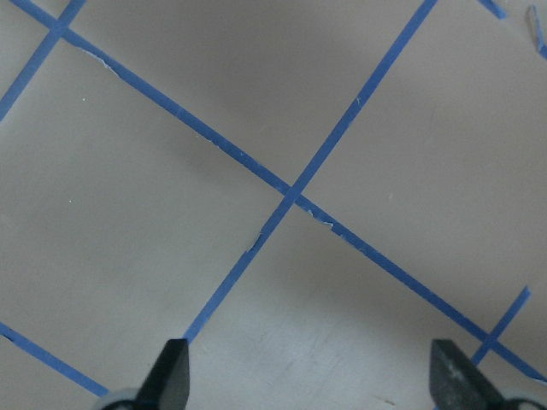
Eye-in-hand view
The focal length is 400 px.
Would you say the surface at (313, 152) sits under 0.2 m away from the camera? Nope
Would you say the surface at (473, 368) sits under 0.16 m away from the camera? Yep
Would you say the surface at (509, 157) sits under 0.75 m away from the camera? Yep
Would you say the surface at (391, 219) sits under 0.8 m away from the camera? Yep
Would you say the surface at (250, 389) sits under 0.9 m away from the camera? Yep
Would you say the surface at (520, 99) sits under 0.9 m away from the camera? Yep
